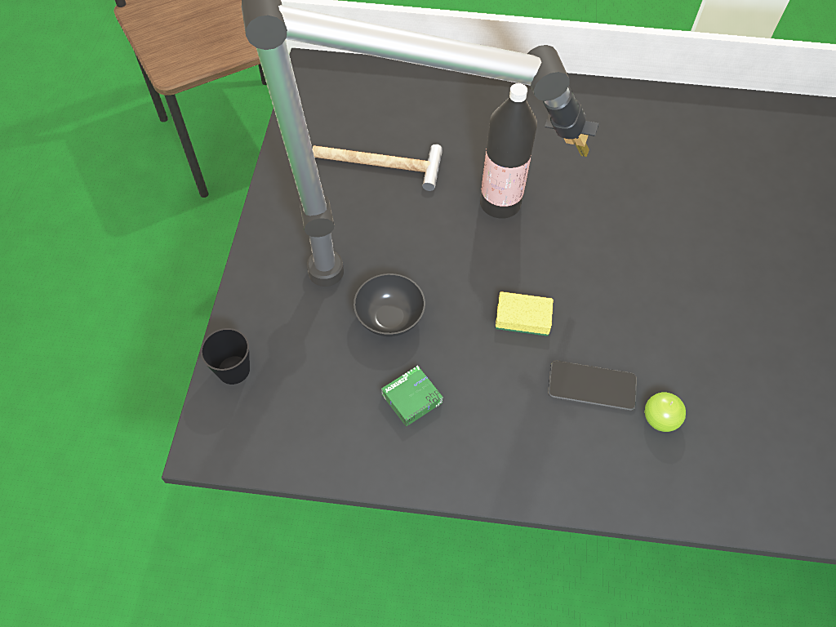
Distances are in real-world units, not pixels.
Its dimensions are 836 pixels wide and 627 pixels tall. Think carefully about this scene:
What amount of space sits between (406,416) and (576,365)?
0.334m

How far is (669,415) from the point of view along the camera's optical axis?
1.309 meters

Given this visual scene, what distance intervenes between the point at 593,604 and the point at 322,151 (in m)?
1.234

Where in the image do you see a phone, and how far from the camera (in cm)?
(593, 385), 139.2 cm

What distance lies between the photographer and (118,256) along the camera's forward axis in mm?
2339

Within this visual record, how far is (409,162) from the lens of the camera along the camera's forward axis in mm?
1643

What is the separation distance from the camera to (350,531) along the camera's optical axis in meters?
1.916

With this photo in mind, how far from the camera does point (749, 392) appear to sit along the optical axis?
1399 millimetres

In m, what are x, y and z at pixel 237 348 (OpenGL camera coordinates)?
(-0.329, -0.063, -1.398)

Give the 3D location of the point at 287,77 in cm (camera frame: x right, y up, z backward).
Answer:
(-18.3, 33.0, -107.3)

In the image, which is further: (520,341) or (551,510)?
(520,341)

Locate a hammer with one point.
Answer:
(389, 161)

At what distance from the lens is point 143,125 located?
2.623 m

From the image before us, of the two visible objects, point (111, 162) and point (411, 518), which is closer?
point (411, 518)

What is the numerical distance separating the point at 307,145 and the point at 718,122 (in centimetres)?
103.8

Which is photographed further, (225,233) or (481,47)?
(225,233)

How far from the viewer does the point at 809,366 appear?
1428 millimetres

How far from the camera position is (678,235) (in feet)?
5.189

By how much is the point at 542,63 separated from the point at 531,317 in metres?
0.506
